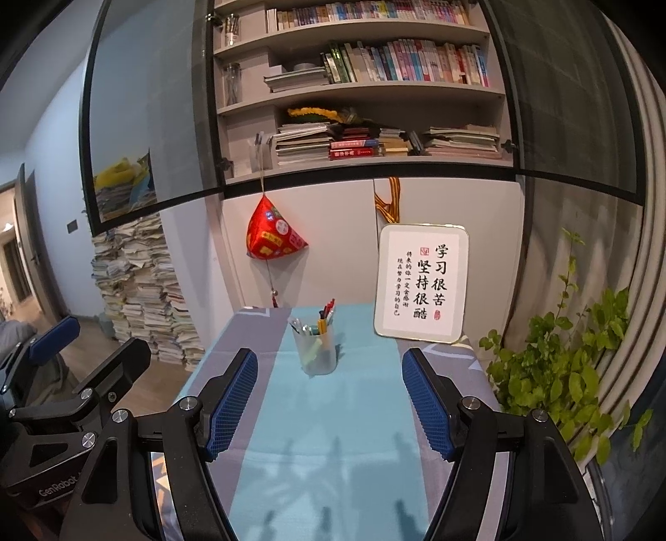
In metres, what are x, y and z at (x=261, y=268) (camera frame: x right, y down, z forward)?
(-0.251, -0.056, 0.897)

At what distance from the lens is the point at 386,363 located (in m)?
0.466

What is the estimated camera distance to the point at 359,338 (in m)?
0.545

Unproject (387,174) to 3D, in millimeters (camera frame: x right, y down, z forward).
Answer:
(173, -339, 730)

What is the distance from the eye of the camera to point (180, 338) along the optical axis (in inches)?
45.11

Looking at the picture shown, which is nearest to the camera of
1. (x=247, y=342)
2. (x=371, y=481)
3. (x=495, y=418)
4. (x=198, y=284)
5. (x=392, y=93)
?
(x=495, y=418)

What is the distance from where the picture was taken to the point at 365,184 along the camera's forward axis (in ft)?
2.408

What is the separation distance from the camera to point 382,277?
0.540 meters

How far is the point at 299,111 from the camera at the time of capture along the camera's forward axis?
735mm

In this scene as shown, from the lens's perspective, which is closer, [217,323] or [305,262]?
[305,262]

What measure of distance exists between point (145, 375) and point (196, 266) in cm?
90.5

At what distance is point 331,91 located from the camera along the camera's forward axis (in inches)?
25.94

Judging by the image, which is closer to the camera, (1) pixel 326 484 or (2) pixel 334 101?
(1) pixel 326 484

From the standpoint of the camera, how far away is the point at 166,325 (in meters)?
1.138

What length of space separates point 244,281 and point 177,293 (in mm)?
408

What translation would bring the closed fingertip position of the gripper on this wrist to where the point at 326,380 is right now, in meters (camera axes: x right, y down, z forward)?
(-0.010, 0.139, 0.314)

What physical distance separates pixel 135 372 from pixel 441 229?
533 mm

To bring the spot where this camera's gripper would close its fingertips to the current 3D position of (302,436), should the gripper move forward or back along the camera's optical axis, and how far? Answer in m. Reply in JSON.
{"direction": "forward", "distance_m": 0.207}

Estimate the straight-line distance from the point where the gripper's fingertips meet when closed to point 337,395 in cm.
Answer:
31.9

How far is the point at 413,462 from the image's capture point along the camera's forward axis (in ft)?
0.890

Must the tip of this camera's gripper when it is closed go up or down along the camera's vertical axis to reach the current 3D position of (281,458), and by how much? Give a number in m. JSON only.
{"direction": "down", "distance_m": 0.213}

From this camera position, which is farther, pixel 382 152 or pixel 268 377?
pixel 382 152

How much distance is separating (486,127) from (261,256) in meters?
0.926

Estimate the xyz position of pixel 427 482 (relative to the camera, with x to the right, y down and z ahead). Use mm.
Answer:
(124, 254, 239)

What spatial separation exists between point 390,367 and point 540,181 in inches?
32.22

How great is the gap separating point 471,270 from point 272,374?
2.404ft

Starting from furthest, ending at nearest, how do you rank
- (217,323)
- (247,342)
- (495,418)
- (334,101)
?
(217,323) → (334,101) → (247,342) → (495,418)
